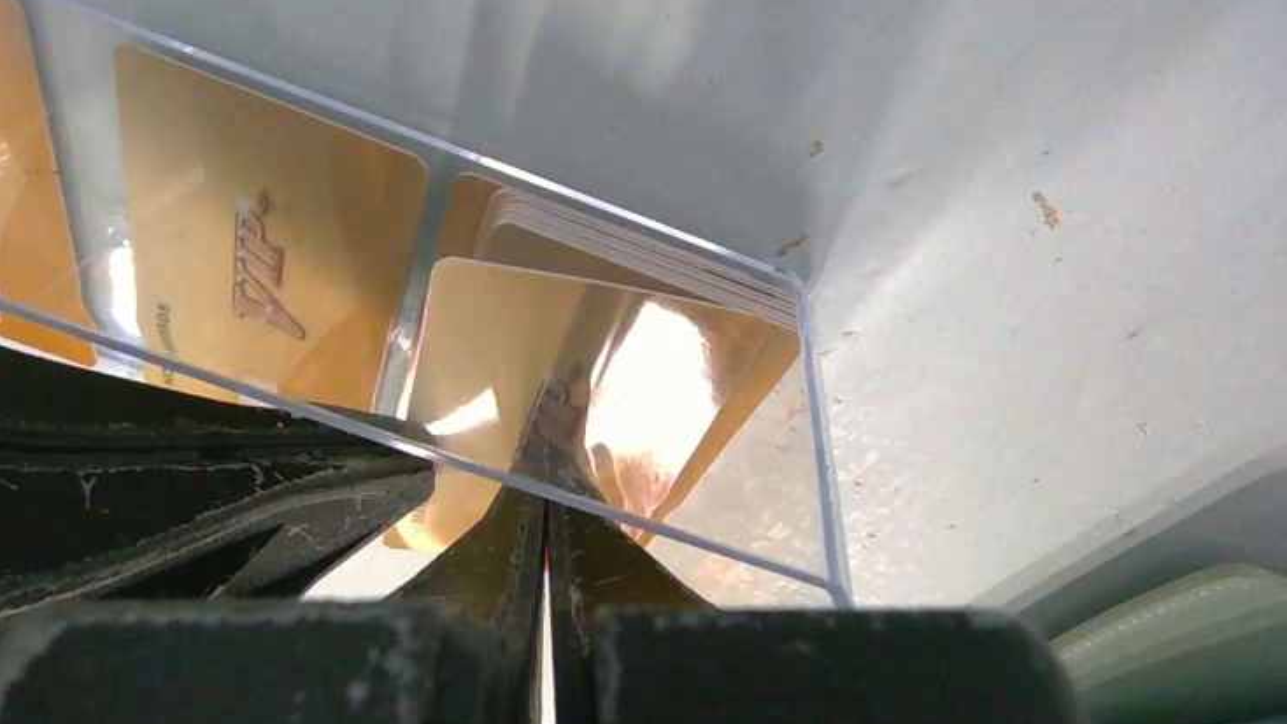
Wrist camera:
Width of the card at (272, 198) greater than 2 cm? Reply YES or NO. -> YES
